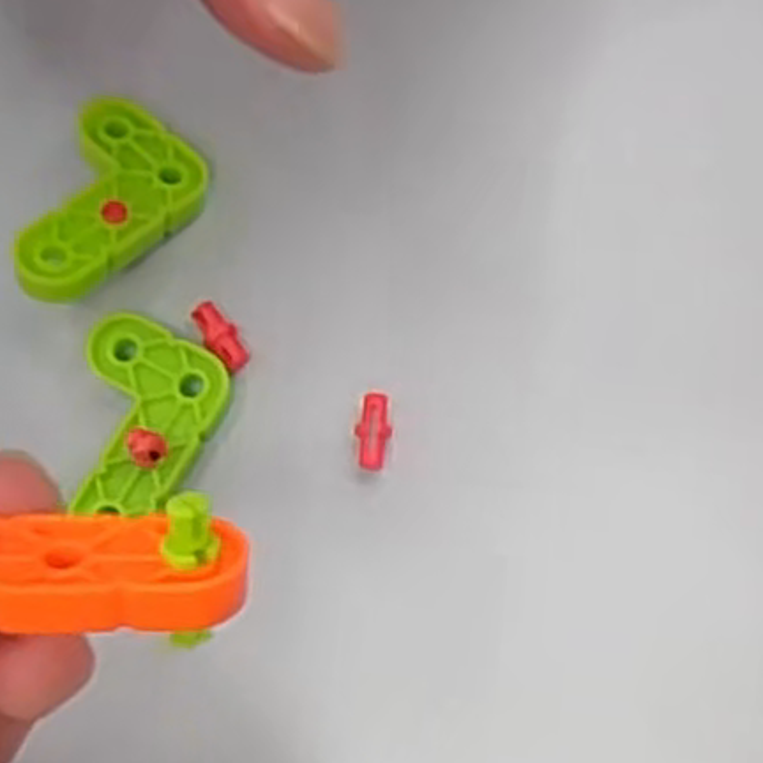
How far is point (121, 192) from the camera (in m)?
0.206
